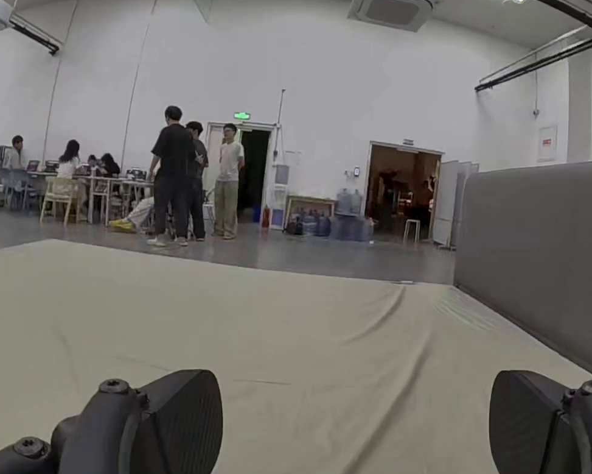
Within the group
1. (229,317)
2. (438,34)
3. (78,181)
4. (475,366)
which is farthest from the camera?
(438,34)

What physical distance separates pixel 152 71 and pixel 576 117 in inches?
379.62

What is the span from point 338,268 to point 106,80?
7.03 meters

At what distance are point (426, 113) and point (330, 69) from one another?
2.36 m

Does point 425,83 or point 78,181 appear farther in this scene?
point 425,83

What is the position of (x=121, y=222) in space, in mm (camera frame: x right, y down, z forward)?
(-2509, -184, 4620)

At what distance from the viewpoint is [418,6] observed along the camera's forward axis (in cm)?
341.9

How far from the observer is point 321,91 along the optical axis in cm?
695.9

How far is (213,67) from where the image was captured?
22.759 feet

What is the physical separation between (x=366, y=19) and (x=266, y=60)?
3425mm

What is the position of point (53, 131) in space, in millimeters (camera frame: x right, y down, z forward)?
(-6130, -2435, 7095)

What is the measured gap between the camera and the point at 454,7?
19.333 feet

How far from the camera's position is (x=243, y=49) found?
6.88m

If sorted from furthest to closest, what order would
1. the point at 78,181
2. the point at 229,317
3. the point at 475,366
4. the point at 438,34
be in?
the point at 438,34 → the point at 78,181 → the point at 229,317 → the point at 475,366

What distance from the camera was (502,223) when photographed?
103.5cm

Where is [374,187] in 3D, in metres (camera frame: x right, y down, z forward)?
(1.766, -1.110, 7.626)

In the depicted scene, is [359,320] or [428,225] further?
[428,225]

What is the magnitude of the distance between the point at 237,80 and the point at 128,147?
285.6 cm

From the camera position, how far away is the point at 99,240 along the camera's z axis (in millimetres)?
3993

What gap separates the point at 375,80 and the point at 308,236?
3.71m

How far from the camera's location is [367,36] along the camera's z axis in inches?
265.89

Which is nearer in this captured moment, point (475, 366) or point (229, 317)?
point (475, 366)

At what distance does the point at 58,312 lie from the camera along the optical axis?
29.35 inches
